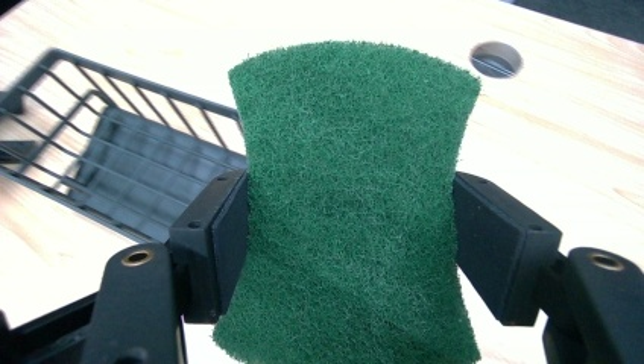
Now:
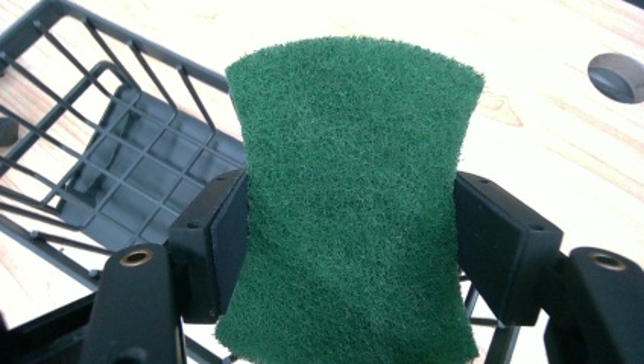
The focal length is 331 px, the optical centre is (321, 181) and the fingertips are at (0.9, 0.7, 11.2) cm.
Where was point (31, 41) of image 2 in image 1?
[36, 78]
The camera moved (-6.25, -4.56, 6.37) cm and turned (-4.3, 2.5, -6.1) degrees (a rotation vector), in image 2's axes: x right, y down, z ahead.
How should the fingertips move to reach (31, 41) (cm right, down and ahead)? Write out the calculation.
Match in image 1: (36, 78)
Lens distortion: small
Without the rotation = (36, 78) rotated by (4.3, -2.5, 6.1) degrees = (15, 12)
Shift in y = 12 − 41 = -29 px
Pixels from centre = 12 − 181 = -169 px
Depth = (focal length × move down − pixels from centre × move ahead) / shift = (331 × (-4.56) − (-169) × 6.37) / (-29) = (-1509.36 − (-1076.53)) / (-29) = -432.83 / (-29) = 14.9 cm
Right of the camera = (x − centre x) × depth / focal length = (31 − 321) × 14.9 / 331 = -13.1 cm
Down from the camera = (y − centre y) × depth / focal length = (41 − 181) × 14.9 / 331 = -6.3 cm
From the fingertips = (right, down, depth) − fingertips = (-13.1, -6.3, 14.9) − (0.9, 0.7, 11.2) = (-14.0, -7.0, 3.7) cm
Between the fingers? no
